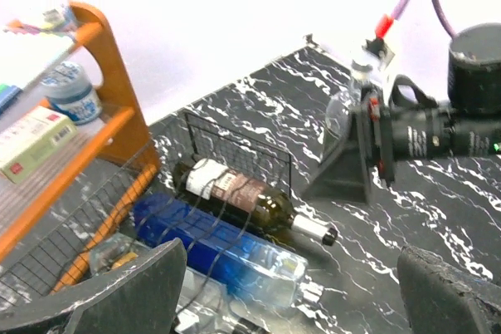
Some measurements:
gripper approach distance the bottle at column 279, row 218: 263 millimetres
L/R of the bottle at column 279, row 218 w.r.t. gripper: Left
